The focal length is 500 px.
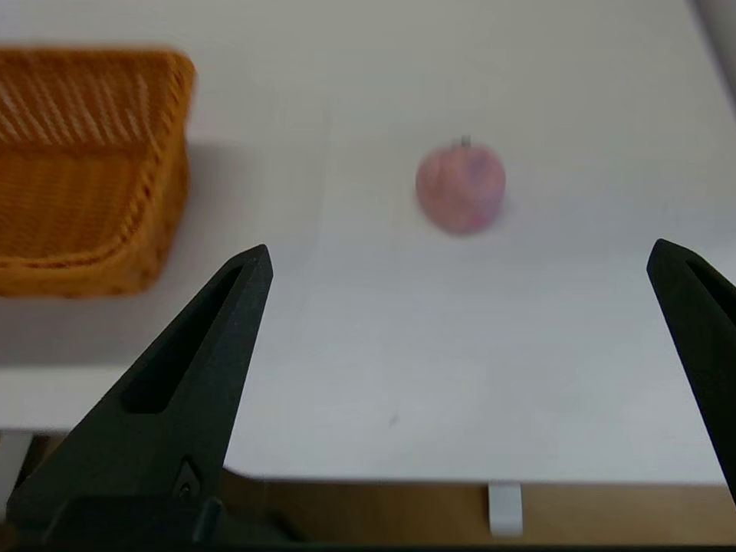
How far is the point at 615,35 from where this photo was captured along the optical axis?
0.522m

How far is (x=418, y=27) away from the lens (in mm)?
555

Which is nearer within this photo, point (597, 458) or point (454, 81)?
point (597, 458)

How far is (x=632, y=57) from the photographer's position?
0.500m

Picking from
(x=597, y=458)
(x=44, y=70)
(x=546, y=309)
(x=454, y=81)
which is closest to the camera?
(x=597, y=458)

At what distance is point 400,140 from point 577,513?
77.5 centimetres

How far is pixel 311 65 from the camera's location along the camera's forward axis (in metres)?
0.533

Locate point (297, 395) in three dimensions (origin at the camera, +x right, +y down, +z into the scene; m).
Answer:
(-0.047, 0.083, 0.346)

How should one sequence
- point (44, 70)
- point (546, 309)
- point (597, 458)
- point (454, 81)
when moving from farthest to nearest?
point (454, 81) → point (44, 70) → point (546, 309) → point (597, 458)

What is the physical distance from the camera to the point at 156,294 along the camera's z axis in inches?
15.82

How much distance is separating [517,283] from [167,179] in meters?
0.273

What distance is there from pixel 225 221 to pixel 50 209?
0.508ft

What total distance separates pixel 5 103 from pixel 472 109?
40.6cm

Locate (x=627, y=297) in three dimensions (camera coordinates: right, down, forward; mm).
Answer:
(197, 16, 359)

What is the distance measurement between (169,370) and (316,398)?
262 mm

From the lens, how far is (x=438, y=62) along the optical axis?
20.46 inches

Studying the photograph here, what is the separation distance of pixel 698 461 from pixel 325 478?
9.34 inches

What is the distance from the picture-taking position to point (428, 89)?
1.639ft

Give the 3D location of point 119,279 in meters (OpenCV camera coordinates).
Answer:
(-0.167, 0.002, 0.351)

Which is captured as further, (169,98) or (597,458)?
(169,98)

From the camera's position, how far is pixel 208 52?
560 mm

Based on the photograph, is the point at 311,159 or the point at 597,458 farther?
the point at 311,159

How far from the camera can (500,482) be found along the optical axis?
306 mm
